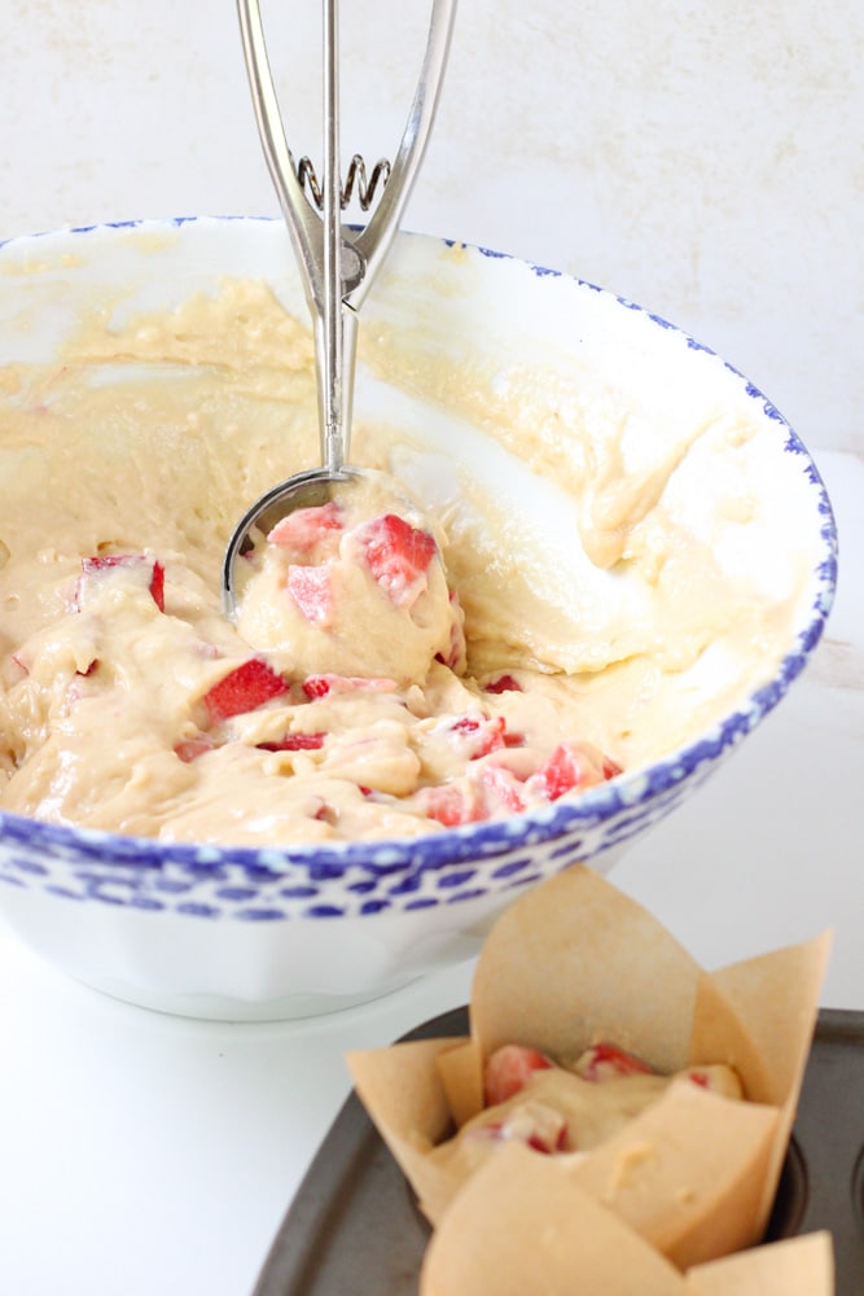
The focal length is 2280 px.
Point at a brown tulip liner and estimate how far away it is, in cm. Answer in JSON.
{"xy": [656, 1152], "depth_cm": 43.5}
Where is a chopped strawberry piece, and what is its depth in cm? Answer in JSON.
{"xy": [525, 1135], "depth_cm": 45.7}
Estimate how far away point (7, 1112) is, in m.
0.547
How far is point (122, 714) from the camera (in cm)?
60.5
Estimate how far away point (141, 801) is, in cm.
56.8
